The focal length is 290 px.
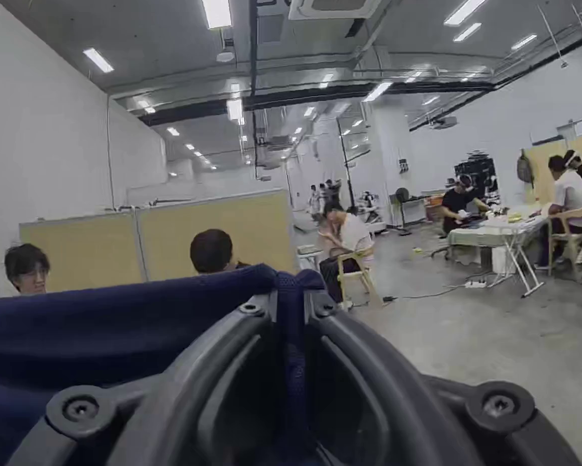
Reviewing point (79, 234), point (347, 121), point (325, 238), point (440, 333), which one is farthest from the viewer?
point (347, 121)

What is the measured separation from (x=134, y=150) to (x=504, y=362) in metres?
5.251

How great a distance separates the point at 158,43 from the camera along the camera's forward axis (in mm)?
4890

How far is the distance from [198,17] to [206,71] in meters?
1.885

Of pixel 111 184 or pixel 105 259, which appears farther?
pixel 111 184

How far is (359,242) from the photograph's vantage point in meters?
2.999

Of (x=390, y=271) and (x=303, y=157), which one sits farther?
(x=303, y=157)

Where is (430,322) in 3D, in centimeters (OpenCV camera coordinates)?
(127.6, 88.5, 242.2)

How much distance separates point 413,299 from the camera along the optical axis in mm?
3039

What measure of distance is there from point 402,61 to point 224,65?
502.1 cm

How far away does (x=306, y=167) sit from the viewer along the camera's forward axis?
7016 millimetres

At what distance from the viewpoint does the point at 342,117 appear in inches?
287.62

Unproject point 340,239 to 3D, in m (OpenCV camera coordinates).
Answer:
(0.529, 0.073, 3.057)

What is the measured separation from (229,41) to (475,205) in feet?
19.927

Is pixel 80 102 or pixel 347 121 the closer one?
pixel 80 102

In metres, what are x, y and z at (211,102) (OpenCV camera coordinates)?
(-1.862, -2.963, 5.968)

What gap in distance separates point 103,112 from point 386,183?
6.564m

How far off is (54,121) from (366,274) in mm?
3537

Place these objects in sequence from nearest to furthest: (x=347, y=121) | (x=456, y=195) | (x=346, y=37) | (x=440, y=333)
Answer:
1. (x=440, y=333)
2. (x=456, y=195)
3. (x=346, y=37)
4. (x=347, y=121)

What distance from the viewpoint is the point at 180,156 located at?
6518 mm

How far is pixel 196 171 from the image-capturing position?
6604mm

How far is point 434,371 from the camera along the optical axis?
1722 mm

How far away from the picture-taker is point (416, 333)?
91.37 inches
